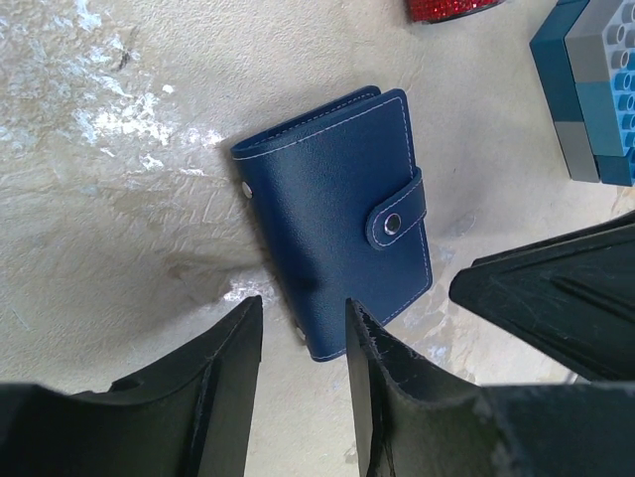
What's the range from the camera to the point at 130,258?

13.2 cm

Can you tell how far the point at 490,227 is from the camera?

25.5 cm

Is the point at 82,286 nearer to the point the photo was taken from than the point at 417,85? (yes/no)

yes

What's farther from the viewpoint: the point at 311,259 or the point at 423,227?

the point at 423,227

Depth to the point at 100,311, please.

13.1 cm

How much distance lies between the point at 311,259 and the point at 100,311, point to point?

7.7 cm

